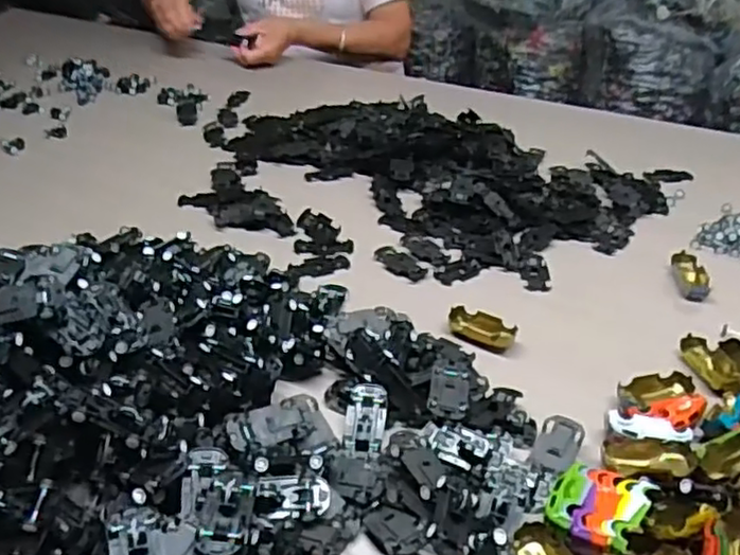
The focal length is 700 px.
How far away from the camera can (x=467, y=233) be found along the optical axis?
798 millimetres

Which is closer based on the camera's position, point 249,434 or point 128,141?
point 249,434

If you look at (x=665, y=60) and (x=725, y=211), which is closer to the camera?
(x=725, y=211)

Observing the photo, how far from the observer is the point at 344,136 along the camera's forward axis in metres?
0.98

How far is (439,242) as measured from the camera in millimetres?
782

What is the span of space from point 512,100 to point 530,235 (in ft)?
1.10

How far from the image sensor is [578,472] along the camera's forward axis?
493mm

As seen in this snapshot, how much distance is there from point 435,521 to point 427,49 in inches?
90.69

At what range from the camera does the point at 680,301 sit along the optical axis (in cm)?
71.2

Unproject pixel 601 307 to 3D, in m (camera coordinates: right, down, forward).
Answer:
(0.231, 0.030, 0.701)

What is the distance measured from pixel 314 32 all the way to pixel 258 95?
240 mm

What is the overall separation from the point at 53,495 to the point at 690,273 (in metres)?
0.63

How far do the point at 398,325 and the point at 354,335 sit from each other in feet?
0.13

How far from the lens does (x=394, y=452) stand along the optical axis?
0.51 metres

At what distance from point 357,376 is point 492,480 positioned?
145 millimetres

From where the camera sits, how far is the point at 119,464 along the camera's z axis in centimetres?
47.3

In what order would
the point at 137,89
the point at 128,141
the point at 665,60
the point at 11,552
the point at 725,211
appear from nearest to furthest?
1. the point at 11,552
2. the point at 725,211
3. the point at 128,141
4. the point at 137,89
5. the point at 665,60

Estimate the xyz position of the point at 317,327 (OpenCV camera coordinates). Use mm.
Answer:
(-46, 44, 616)

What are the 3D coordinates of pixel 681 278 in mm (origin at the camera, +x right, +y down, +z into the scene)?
(325, 1, 734)

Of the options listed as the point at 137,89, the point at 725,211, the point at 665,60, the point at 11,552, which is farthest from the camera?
the point at 665,60

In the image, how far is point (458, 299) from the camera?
707 mm

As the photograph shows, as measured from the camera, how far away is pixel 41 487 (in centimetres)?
43.6

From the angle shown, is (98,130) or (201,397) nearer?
(201,397)
